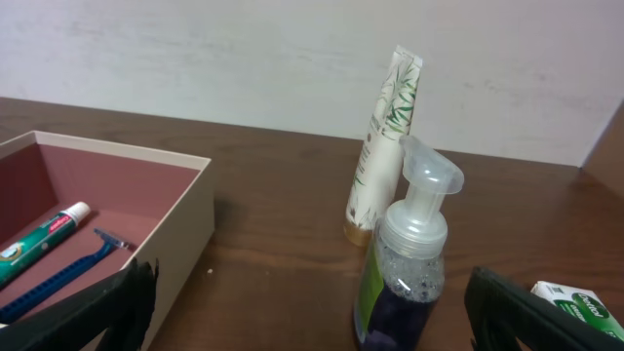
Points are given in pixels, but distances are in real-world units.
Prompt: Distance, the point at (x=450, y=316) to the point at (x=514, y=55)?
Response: It comes to 45.5 cm.

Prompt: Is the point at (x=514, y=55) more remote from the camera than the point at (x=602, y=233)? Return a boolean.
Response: True

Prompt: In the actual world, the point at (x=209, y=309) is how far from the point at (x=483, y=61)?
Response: Somewhere around 55.2 cm.

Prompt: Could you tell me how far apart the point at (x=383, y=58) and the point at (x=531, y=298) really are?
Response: Looks like 51.6 cm.

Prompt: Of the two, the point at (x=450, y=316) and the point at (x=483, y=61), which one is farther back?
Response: The point at (x=483, y=61), by depth.

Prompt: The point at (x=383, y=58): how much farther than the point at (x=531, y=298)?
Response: 45.8 cm more distance.

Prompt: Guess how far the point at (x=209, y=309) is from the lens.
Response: The camera is 27.0 cm from the point at (x=209, y=309).

